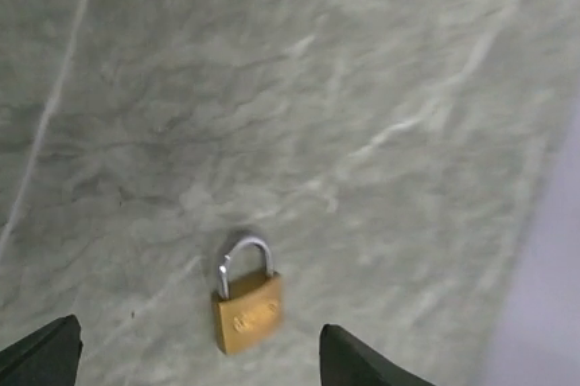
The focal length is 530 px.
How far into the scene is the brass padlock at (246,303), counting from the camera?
Approximately 24.8 cm
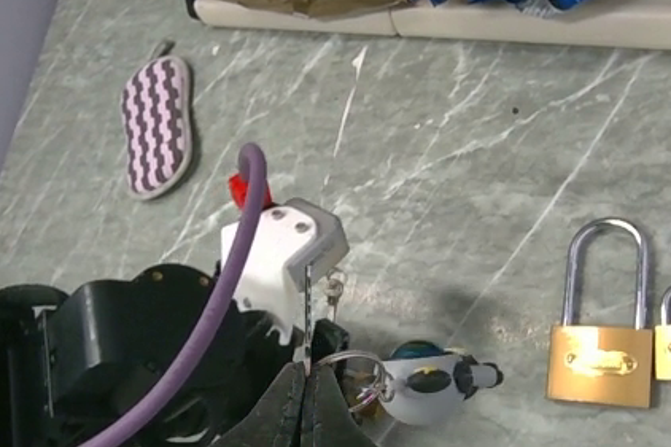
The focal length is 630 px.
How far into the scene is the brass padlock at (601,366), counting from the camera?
Approximately 36.0 cm
